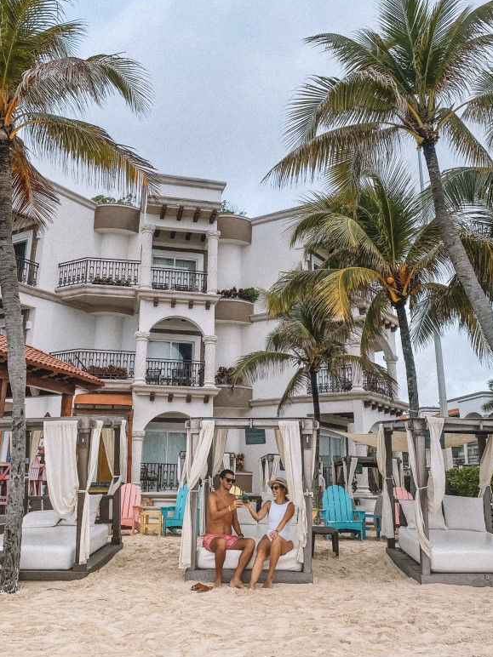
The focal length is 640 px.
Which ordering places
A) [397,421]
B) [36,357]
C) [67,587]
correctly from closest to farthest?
[67,587] → [397,421] → [36,357]

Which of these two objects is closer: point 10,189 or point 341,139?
point 10,189

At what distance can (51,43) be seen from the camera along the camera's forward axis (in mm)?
9109

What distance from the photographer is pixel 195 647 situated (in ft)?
19.3

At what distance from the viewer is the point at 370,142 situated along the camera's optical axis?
1083cm

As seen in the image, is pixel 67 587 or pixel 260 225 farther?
pixel 260 225

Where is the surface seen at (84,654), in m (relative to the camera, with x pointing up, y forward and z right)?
(-2.81, 5.63, -1.40)

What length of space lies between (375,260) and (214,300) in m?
11.3

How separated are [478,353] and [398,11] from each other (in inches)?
308

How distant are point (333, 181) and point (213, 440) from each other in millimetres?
5696

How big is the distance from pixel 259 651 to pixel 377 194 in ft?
36.1

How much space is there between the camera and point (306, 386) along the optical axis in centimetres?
2497

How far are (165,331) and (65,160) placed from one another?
1630 cm

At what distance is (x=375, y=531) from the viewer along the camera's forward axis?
54.8ft

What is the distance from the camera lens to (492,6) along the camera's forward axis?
31.8 ft

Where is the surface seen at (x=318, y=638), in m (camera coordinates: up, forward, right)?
(-2.91, 6.17, 0.68)

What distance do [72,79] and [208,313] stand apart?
1667cm

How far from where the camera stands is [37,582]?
8851 millimetres

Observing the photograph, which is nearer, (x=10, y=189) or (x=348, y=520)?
(x=10, y=189)

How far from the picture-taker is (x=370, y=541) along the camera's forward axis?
14290mm

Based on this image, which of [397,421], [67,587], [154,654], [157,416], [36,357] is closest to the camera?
[154,654]

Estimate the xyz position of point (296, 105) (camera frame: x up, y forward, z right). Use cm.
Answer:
(379, 1062, 85)

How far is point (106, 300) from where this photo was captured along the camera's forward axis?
2472 centimetres
